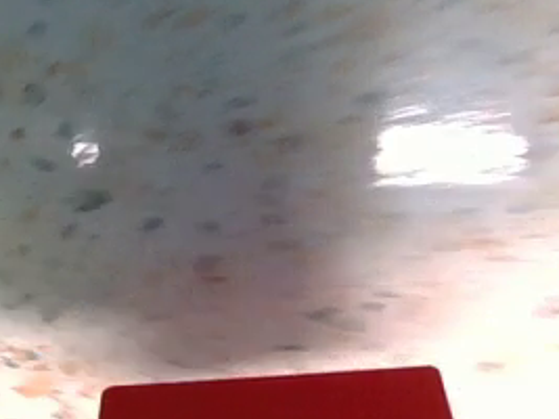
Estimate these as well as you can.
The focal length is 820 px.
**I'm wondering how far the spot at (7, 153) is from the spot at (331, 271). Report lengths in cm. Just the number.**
4.6

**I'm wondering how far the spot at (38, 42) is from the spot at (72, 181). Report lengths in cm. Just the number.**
1.8

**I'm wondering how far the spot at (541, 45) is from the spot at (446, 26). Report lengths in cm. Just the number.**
1.3

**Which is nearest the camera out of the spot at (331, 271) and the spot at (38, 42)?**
spot at (38, 42)

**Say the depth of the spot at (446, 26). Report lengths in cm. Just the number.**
9.7

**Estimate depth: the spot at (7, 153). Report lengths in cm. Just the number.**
9.7

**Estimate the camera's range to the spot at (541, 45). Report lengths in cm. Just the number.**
10.1

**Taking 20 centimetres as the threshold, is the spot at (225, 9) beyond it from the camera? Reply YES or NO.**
NO

